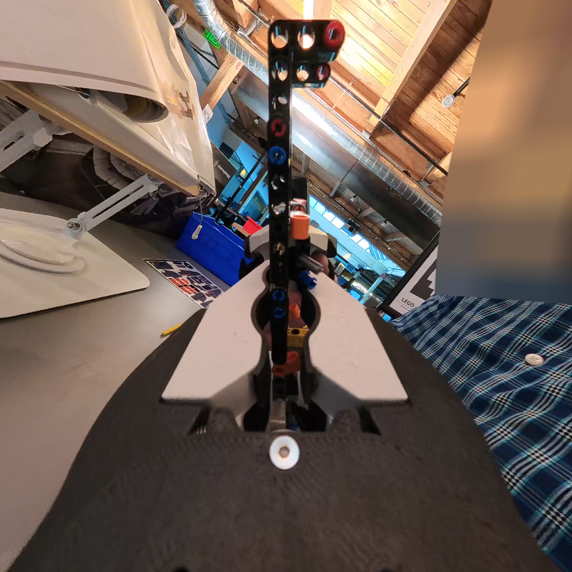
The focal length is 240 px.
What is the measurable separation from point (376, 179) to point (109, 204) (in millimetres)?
4649

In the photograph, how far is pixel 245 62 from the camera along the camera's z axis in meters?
3.655

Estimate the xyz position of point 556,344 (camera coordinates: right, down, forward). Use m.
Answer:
(0.230, 0.050, 0.205)

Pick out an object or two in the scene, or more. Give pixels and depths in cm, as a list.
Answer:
- black lego beam [278,198]: 9.2 cm

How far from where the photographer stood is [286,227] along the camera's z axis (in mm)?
95

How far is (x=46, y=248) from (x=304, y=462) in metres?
0.359

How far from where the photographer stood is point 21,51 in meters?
0.116

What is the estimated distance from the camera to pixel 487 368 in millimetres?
237

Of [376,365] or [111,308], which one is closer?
[376,365]

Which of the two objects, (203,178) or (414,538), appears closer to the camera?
(414,538)

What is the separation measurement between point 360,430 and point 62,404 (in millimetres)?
207

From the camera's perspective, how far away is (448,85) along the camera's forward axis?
2769 millimetres

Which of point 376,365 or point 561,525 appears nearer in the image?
point 376,365

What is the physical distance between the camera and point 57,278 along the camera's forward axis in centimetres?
25.4

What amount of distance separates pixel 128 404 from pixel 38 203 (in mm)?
474

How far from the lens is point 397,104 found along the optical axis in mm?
3466

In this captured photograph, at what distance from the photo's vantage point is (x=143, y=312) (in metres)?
0.308

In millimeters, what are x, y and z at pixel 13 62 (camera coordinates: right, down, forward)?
(-129, -105, 113)
